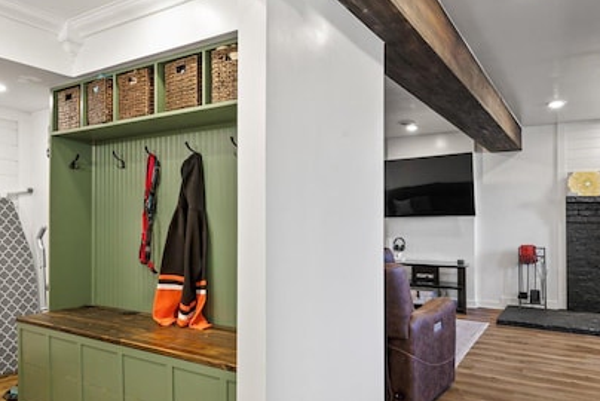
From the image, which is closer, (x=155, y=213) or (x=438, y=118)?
(x=155, y=213)

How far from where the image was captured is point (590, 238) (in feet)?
17.3

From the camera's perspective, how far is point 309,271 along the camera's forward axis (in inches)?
67.7

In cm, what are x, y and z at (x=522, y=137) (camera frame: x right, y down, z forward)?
(329, -93, 594)

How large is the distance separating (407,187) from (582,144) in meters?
2.50

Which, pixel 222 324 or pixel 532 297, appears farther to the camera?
pixel 532 297

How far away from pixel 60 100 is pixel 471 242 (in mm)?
5422

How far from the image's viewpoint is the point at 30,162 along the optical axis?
162 inches

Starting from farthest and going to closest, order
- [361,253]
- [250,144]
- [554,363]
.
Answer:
[554,363] > [361,253] > [250,144]

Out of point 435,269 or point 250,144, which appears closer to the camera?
point 250,144

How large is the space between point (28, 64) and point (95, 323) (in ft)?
5.61

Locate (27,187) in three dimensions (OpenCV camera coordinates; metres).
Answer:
(-2.48, -0.11, 4.14)

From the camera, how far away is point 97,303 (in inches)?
133

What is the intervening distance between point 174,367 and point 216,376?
11.3 inches

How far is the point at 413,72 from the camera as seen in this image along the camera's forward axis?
8.82ft

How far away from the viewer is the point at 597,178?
5302 millimetres

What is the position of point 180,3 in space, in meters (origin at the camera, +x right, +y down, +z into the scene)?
(-0.66, -1.11, 2.47)

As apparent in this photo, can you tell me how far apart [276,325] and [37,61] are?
2.51 m

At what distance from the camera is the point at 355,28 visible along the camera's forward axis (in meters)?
2.06

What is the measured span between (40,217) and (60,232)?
1058mm

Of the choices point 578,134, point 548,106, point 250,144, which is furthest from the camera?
point 578,134

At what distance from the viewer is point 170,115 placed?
2520 millimetres

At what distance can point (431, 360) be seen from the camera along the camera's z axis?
9.57 ft
